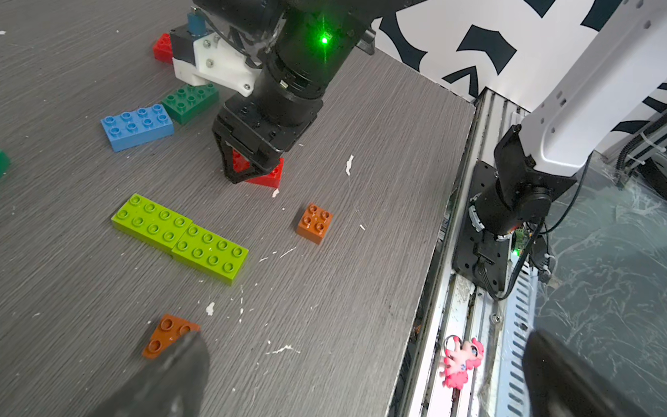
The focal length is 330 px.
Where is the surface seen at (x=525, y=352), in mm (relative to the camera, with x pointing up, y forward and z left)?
(-36, 92, -53)

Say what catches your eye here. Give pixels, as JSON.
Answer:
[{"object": "orange-brown brick", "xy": [166, 335]}]

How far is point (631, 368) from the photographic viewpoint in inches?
16.64

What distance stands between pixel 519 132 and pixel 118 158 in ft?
1.49

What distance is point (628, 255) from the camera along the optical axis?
0.52 m

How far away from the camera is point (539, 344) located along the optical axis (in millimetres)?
87

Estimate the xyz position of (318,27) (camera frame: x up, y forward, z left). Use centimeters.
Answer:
(12.1, 22.6, 1.0)

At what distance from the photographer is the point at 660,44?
21.8 centimetres

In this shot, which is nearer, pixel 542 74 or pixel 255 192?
pixel 255 192

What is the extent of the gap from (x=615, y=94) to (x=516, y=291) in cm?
26.3

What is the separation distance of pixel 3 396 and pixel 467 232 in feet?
1.53

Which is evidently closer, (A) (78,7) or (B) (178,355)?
(B) (178,355)

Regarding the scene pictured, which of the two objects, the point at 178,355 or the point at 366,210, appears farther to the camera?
the point at 366,210

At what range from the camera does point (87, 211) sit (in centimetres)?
35.5

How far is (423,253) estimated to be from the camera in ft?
1.42

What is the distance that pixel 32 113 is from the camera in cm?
38.6

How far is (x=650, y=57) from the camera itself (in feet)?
0.75

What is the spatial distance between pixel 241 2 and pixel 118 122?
0.24 metres
